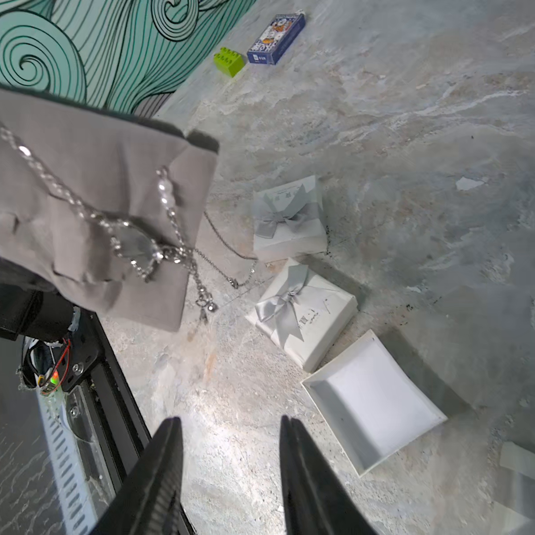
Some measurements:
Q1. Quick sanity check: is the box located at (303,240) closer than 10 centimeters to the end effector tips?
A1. no

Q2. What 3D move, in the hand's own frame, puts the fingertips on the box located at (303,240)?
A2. right by 8.0 centimeters, then down by 3.1 centimeters, then forward by 22.8 centimeters

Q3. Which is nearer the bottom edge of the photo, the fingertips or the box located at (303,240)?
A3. the fingertips

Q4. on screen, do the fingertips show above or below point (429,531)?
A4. above

